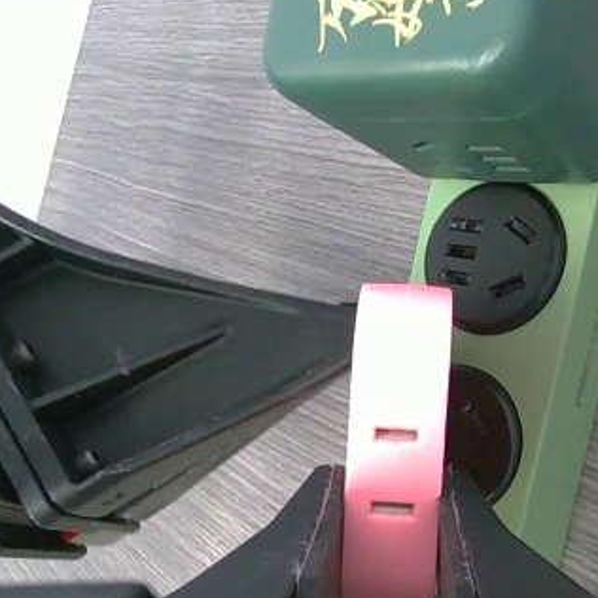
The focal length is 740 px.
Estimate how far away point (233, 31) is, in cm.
30.4
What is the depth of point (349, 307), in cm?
18.6
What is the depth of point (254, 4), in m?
0.297
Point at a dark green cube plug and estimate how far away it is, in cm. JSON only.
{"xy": [474, 61], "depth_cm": 11.2}
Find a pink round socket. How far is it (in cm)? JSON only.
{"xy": [402, 326], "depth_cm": 12.6}
